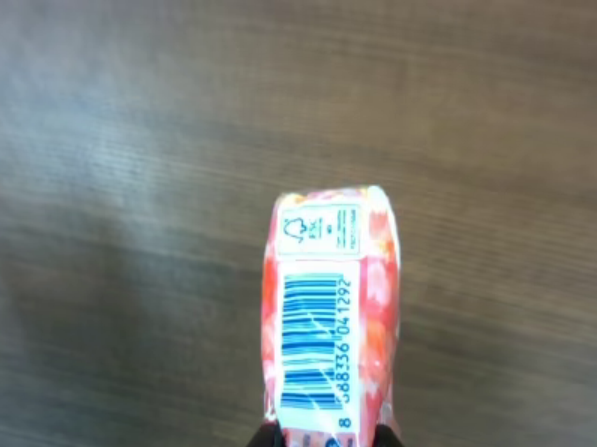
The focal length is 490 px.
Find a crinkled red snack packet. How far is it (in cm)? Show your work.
Position in the image: (333, 257)
Edge pixels: (263, 362), (392, 362)
Size in the image = 392 - 263 = 129 px
True size ≈ 2.5 cm
Depth = focal length · true size / size in the image = 490 · 2.5 / 129 = 9.5 cm
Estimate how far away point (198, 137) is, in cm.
20.5
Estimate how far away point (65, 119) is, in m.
0.209
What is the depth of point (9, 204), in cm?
20.4
